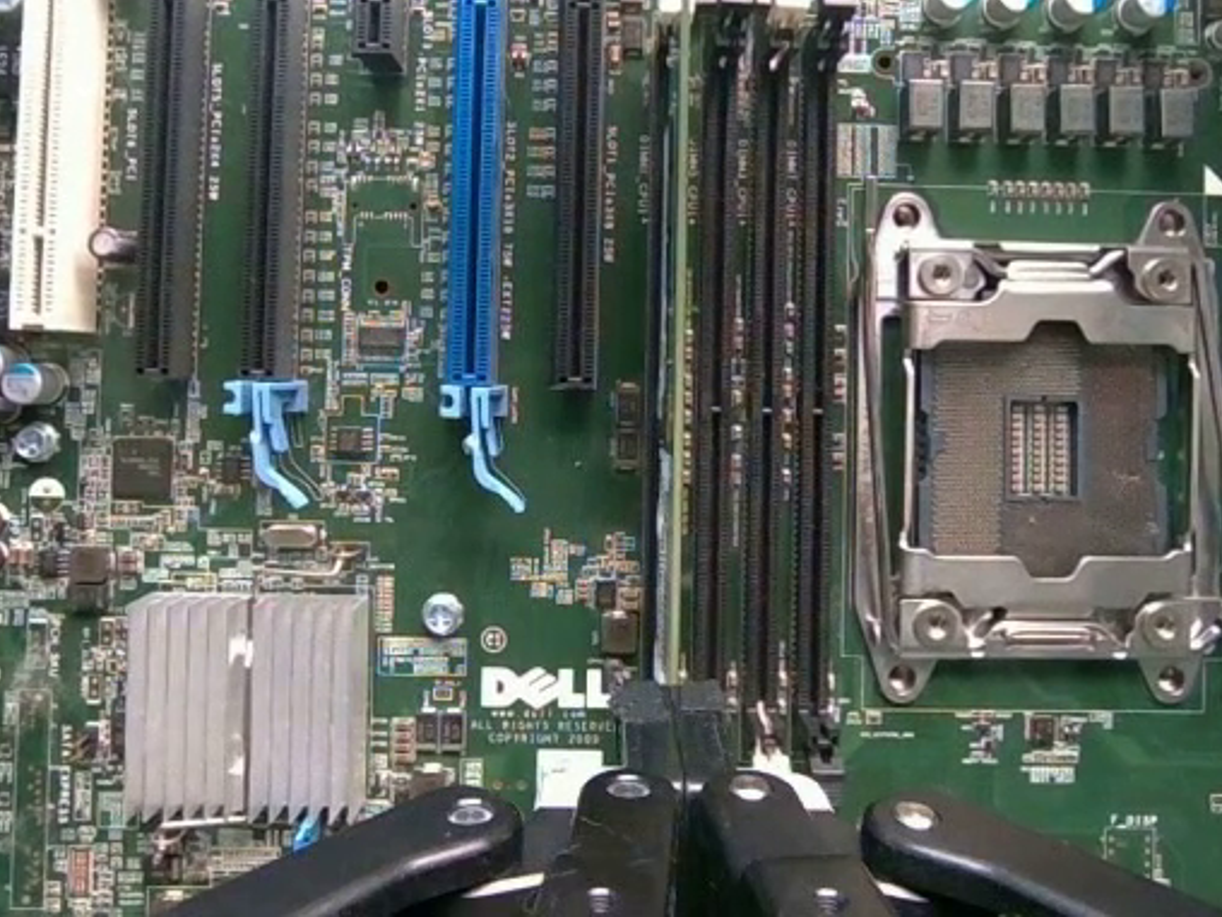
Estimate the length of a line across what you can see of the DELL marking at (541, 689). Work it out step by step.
Real size ~ 2.4 cm
Edges: (482, 689), (600, 689)
Size in the image = 600 - 482 = 118 px
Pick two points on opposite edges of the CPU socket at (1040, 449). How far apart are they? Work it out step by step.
Real size ~ 8.4 cm
Edges: (1040, 244), (1040, 658)
Size in the image = 658 - 244 = 414 px
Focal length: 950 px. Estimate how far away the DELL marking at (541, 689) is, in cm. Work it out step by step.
Depth = focal length * real size / size in the image = 950 * 2.4 / 118 = 19.3 cm
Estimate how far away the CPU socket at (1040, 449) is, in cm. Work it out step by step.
Depth = focal length * real size / size in the image = 950 * 8.4 / 414 = 19.3 cm
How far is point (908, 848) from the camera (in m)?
0.08
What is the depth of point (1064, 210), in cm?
19.7
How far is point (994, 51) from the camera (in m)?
0.20
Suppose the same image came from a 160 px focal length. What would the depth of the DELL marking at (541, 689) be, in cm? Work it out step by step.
Depth = focal length * real size / size in the image = 160 * 2.4 / 118 = 3.3 cm
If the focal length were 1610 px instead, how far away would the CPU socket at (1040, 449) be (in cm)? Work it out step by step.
Depth = focal length * real size / size in the image = 1610 * 8.4 / 414 = 32.7 cm
